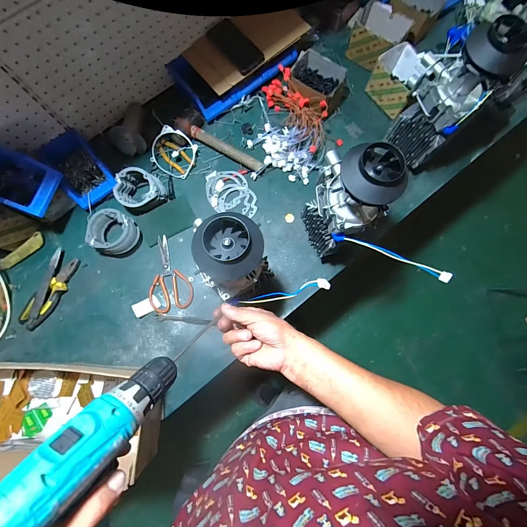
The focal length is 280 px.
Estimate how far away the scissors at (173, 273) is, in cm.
71.3
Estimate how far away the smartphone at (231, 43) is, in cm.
74.3
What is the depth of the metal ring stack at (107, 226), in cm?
70.6
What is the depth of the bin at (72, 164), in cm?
72.8
